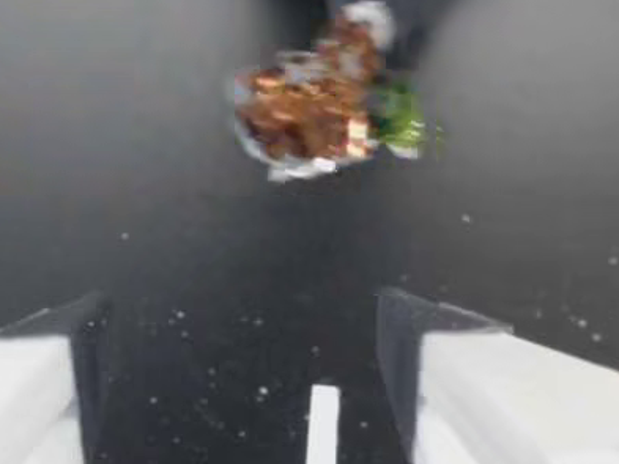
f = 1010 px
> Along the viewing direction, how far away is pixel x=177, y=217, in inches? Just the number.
15.5
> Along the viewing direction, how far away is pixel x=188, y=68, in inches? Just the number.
18.2
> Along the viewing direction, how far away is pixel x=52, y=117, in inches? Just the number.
17.0
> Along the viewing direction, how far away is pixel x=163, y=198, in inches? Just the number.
15.8
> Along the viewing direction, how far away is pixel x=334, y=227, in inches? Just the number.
15.6
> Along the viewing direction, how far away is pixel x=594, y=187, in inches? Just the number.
16.8
